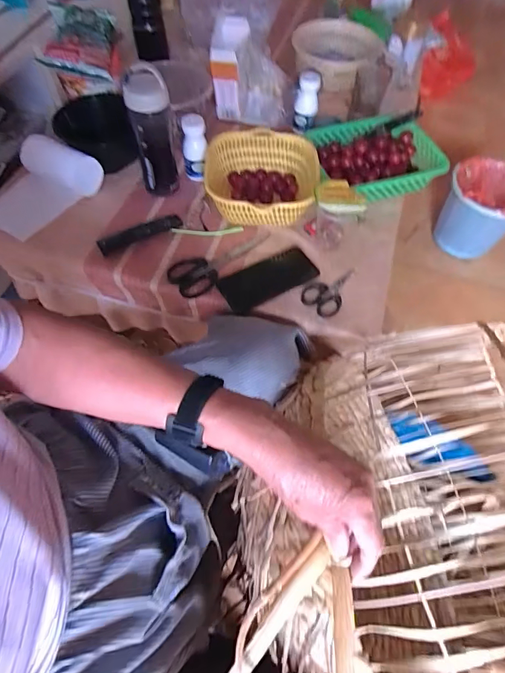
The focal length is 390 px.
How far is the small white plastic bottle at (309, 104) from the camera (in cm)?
83.3
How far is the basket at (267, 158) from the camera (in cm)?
72.3
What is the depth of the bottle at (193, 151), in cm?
73.2
